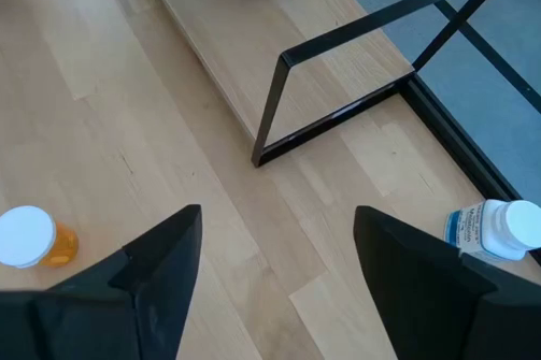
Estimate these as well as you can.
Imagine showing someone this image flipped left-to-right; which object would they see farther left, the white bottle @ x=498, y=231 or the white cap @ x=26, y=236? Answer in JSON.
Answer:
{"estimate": "the white bottle"}
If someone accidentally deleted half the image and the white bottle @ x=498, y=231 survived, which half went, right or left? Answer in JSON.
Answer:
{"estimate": "left"}
